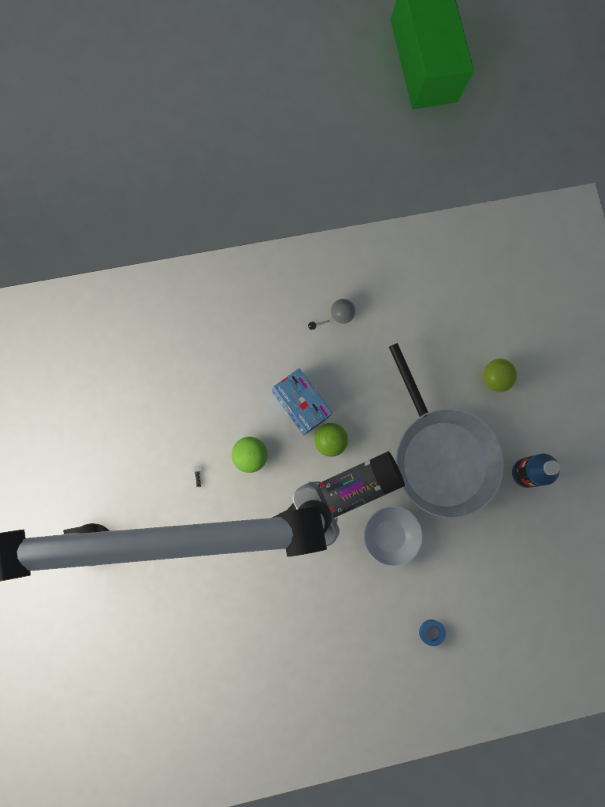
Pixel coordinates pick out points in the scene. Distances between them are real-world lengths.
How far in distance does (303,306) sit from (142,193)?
3.321ft

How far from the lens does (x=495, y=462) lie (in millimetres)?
1888

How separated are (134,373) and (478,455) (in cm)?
78.6

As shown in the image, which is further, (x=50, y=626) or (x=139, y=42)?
(x=139, y=42)

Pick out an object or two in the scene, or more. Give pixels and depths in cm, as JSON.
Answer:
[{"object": "bottle", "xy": [536, 470], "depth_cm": 179.5}, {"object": "bowl", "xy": [392, 536], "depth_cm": 187.0}]

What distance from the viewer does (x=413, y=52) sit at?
2.674 m

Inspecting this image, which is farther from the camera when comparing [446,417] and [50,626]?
[446,417]

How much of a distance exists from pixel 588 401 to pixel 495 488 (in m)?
0.314

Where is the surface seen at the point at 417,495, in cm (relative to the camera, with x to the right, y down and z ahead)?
(25.3, 20.2, 188.3)

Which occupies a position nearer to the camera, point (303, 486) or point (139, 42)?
point (303, 486)

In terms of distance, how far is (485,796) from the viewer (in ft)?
8.231

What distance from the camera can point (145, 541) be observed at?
135.0 centimetres

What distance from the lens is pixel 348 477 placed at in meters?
1.674

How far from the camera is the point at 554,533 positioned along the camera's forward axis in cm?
190.5

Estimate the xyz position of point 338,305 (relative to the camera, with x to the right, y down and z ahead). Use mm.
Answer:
(79, -217, 1886)

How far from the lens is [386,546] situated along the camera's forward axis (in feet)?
6.119

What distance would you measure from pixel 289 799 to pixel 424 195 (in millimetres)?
1889

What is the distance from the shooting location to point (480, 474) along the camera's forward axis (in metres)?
1.907
